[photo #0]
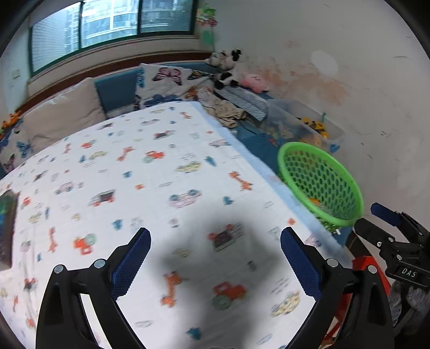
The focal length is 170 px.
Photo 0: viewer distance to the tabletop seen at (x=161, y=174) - 12 in
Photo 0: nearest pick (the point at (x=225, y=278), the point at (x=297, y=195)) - the point at (x=225, y=278)
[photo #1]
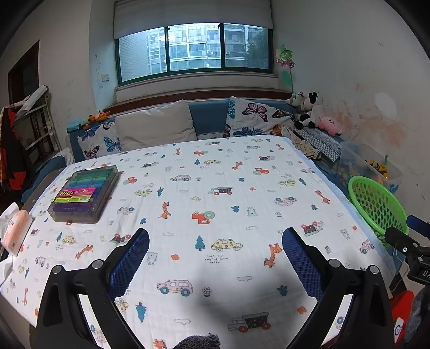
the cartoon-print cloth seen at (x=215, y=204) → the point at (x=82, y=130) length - 59 in
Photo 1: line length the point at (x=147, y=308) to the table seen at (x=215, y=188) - 12 in
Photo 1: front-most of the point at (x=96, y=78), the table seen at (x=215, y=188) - the table seen at (x=215, y=188)
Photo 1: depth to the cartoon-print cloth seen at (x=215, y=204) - 14 in
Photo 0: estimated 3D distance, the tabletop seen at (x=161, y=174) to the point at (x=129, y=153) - 4 in
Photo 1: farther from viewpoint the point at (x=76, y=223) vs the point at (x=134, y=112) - the point at (x=134, y=112)
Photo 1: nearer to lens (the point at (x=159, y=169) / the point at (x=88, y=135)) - the point at (x=159, y=169)
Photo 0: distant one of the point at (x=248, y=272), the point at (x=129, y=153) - the point at (x=129, y=153)
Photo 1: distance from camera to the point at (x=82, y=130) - 44 in
